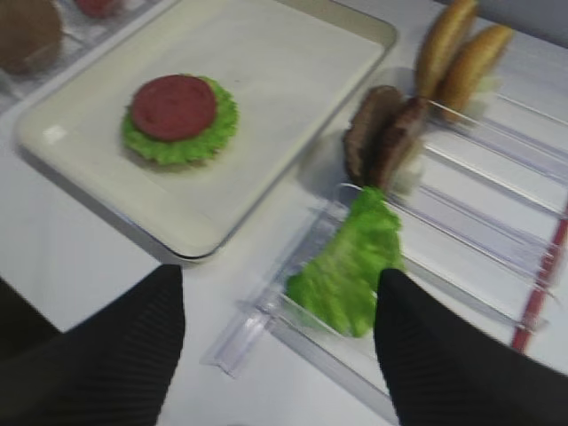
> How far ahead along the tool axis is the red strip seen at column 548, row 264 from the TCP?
21.2 centimetres
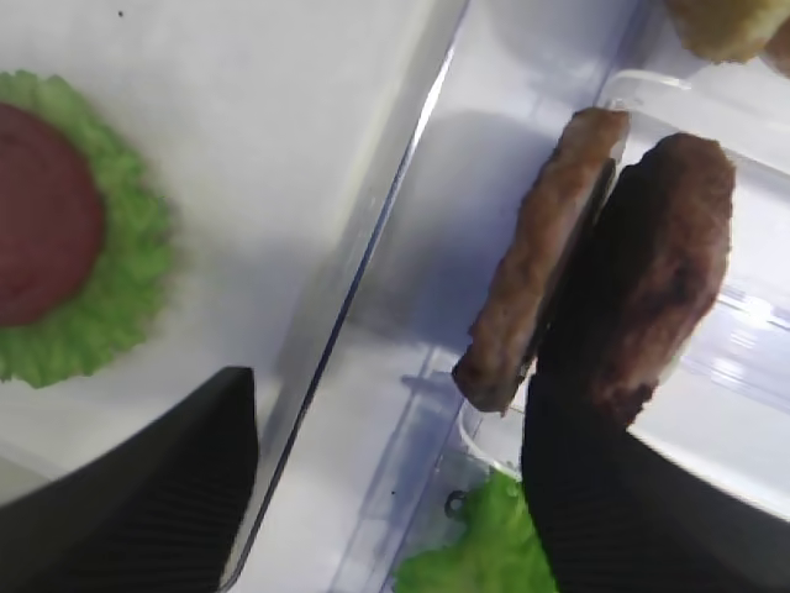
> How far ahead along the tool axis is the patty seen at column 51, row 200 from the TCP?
10.5 centimetres
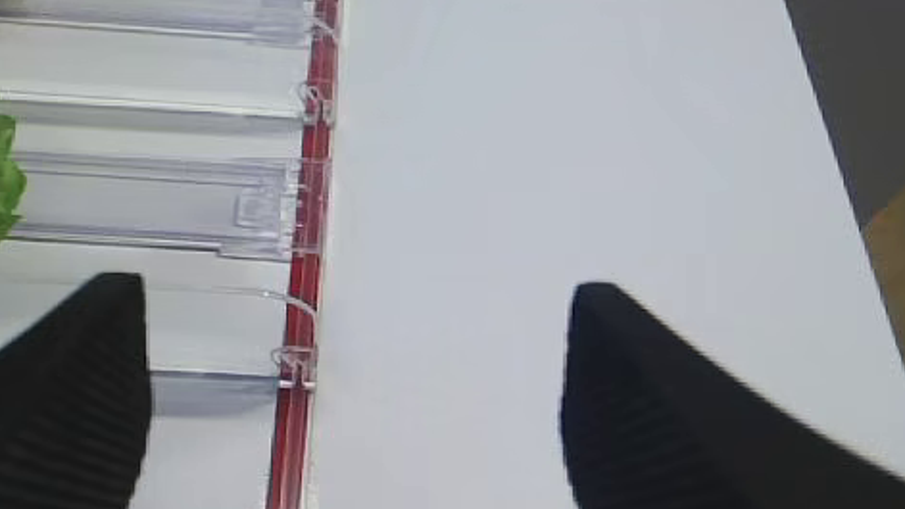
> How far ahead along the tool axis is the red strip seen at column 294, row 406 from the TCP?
13.7 centimetres
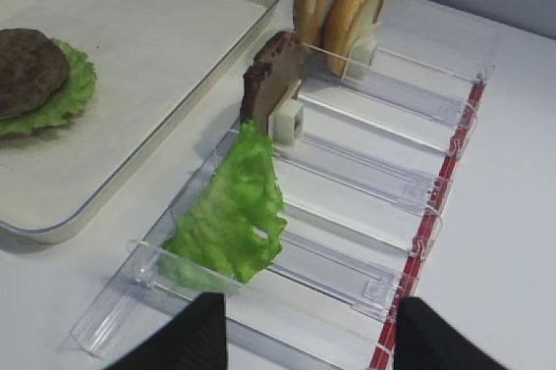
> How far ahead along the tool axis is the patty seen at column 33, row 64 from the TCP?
30.8 centimetres
